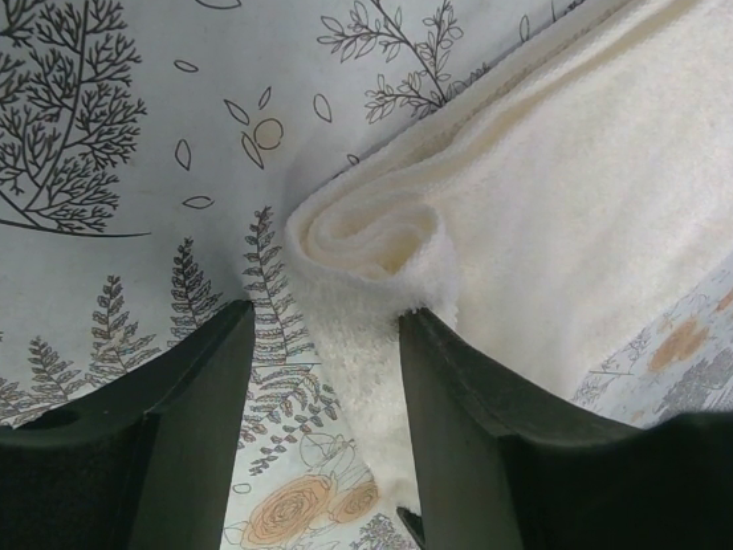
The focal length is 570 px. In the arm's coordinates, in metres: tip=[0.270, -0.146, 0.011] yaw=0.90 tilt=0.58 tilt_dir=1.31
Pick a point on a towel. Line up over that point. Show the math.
Towel: pixel (544, 212)
Spot straight below the gripper: (324, 312)
Offset right in the image ≈ 0.082 m
Offset up in the image ≈ 0.001 m
Image right, in the arm's axes = (cos(yaw), sin(yaw)) = (cos(0.90), sin(0.90)) = (0.622, 0.783)
Image up, in the arm's axes = (-sin(yaw), cos(yaw)) = (-0.783, 0.622)
Move = offset right × image right + offset up × image up = 0.082 × (0.622, 0.783) + 0.001 × (-0.783, 0.622) = (0.050, 0.065) m
Target = tip + move = (0.270, -0.146) + (0.050, 0.065) = (0.320, -0.081) m
Distance to move = √(0.050² + 0.065²) = 0.082 m
Lined up already (within 0.02 m)? 0.082 ≥ 0.02, so no
